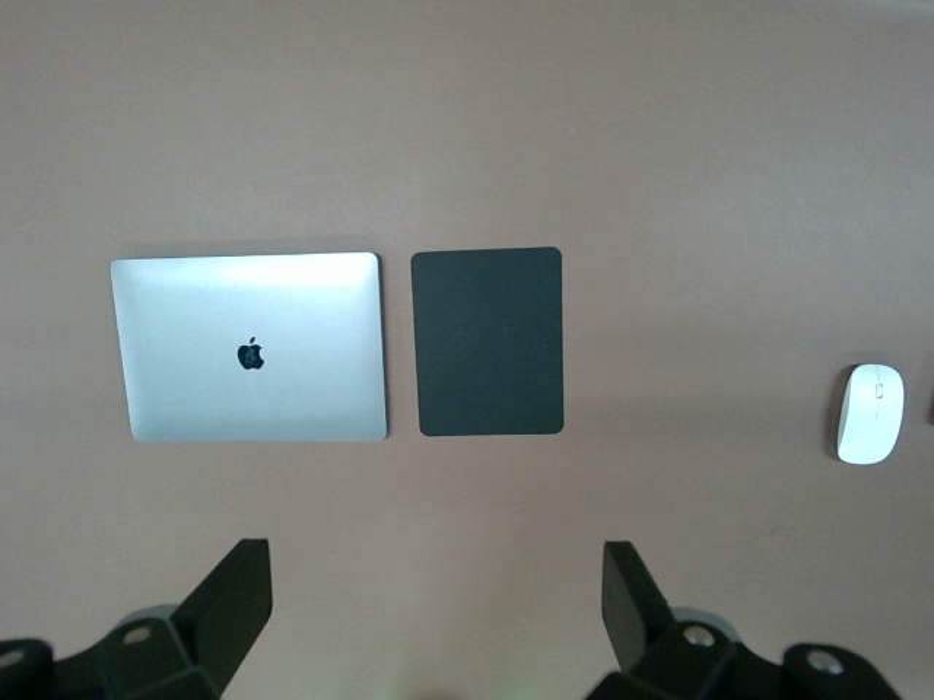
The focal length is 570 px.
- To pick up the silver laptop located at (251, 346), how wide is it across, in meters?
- 0.208 meters
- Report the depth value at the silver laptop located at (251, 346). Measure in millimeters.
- 634 millimeters
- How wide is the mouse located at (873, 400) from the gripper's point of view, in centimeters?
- 6.2 centimeters
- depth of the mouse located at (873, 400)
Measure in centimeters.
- 59.9 centimeters
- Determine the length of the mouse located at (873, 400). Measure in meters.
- 0.110 meters
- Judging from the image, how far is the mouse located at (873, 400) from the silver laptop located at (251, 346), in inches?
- 26.8 inches
